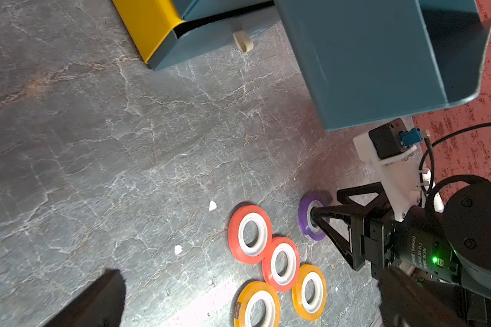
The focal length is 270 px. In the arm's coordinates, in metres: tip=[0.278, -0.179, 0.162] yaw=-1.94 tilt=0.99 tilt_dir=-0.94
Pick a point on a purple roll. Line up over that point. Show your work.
Purple roll: pixel (313, 199)
Spot straight below the gripper: (128, 250)
Offset right in the image ≈ 0.230 m
Offset up in the image ≈ 0.047 m
Image right, in the arm's axes = (cos(yaw), sin(yaw)) = (cos(-1.94), sin(-1.94)) = (-0.361, -0.933)
Image up, in the arm's axes = (-sin(yaw), cos(yaw)) = (0.933, -0.361)
Move = offset right · image right + offset up · image up = 0.230 · (-0.361, -0.933) + 0.047 · (0.933, -0.361) = (-0.039, -0.232) m
Goal = tip + move = (0.278, -0.179) + (-0.039, -0.232) = (0.239, -0.411) m
Length of the move = √((-0.039)² + (-0.232)²) = 0.235 m
Lined up before the move (within 0.02 m)? 0.235 ≥ 0.02, so no
